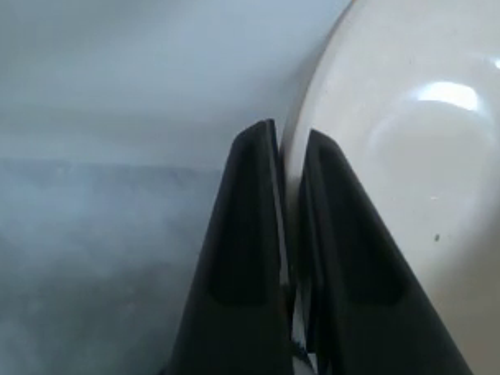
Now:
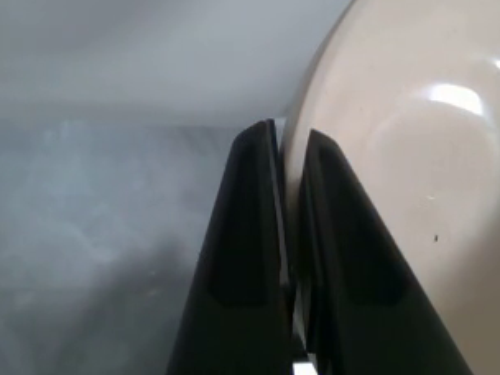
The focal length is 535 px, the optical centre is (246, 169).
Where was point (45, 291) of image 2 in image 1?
[53, 300]
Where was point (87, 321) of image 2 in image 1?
[88, 326]
